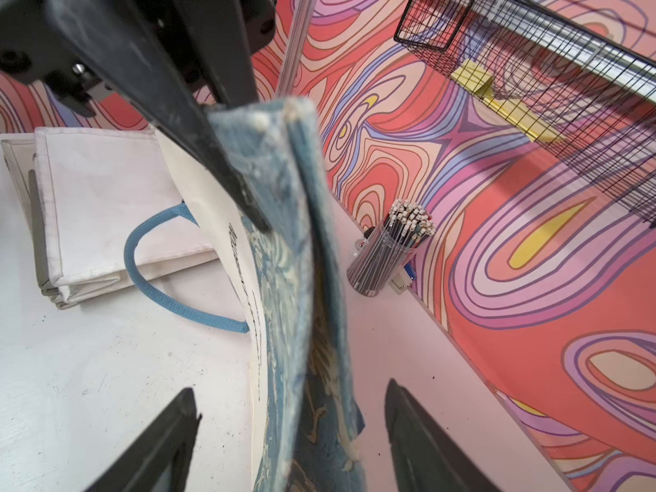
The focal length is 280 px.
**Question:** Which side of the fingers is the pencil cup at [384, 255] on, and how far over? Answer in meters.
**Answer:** 0.158 m right

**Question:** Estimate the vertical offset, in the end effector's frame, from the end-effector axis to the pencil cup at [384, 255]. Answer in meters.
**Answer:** 0.153 m down

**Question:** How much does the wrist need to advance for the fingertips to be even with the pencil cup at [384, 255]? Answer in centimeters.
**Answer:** 38.6 cm

